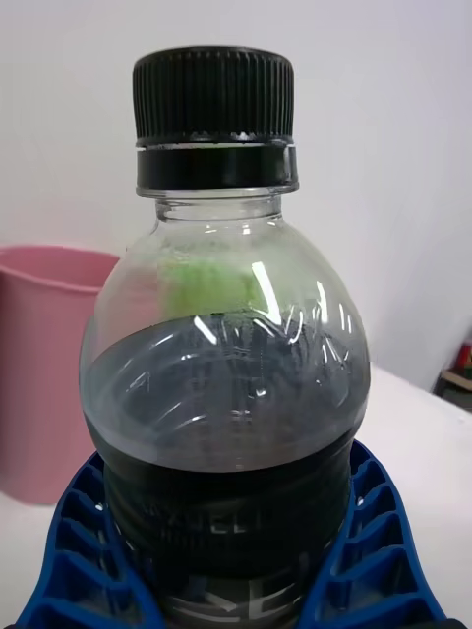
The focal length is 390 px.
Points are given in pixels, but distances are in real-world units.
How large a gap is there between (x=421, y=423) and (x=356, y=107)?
566mm

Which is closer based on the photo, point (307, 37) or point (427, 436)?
point (307, 37)

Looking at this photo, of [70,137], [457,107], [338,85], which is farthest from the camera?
[457,107]

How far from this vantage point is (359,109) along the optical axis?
2.070 ft

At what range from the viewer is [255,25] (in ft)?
1.526

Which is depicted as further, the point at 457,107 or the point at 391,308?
the point at 391,308

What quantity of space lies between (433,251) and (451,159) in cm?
22.6

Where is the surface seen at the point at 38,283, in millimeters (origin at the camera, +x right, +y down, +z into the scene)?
(-152, -26, 298)

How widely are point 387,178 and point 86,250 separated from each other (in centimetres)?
59.6

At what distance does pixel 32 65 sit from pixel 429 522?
648 mm

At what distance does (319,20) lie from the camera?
0.515 metres

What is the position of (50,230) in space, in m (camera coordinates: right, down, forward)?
(-0.200, -0.094, 0.418)

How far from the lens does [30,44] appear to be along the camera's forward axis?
34.9 cm

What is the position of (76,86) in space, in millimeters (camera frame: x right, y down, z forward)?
(-158, -229, 382)

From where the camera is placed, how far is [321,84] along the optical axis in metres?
0.563

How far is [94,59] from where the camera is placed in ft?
1.258

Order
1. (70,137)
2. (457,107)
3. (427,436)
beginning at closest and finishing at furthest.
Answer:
(70,137), (427,436), (457,107)

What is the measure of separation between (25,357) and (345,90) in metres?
0.588

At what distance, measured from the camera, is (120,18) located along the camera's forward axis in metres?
0.383

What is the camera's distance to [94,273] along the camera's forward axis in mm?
443

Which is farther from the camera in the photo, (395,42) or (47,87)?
(395,42)

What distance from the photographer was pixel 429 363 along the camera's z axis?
1303 millimetres

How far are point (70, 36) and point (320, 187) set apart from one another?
0.416 m
